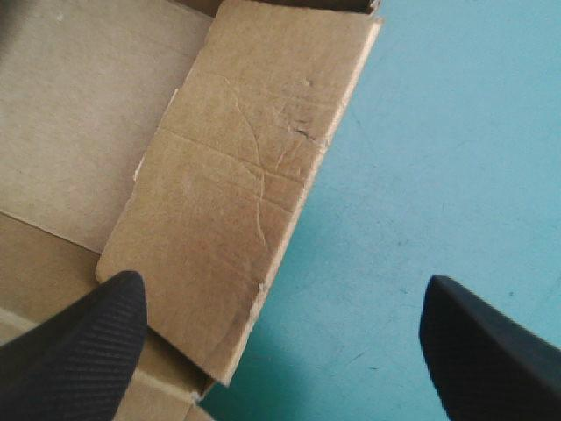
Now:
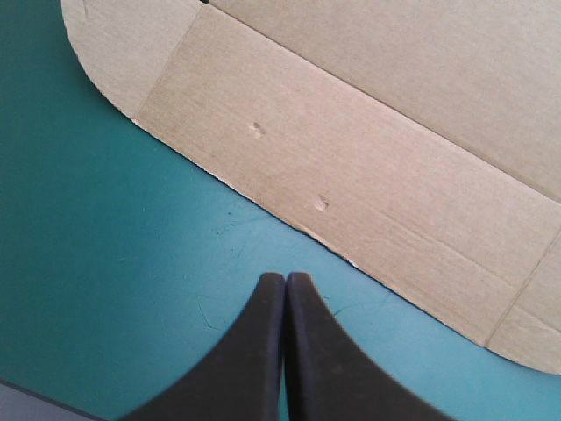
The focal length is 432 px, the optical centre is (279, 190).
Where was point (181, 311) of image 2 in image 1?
out of view
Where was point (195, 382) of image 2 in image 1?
on the gripper
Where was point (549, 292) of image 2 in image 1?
out of view
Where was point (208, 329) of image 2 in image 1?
out of view
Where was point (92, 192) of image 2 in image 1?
out of view
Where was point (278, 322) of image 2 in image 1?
on the gripper
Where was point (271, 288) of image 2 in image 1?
on the gripper
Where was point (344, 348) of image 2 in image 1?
on the gripper
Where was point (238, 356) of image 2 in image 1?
on the gripper
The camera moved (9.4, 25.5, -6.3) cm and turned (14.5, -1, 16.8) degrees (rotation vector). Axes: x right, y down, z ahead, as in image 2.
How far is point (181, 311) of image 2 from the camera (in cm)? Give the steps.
In image 1: out of view, so can't triangulate
Depth by eye ≈ 28.1 cm
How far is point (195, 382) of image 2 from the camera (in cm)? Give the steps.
In image 1: it moves with the camera, so can't triangulate
Depth by eye ≈ 6.9 cm
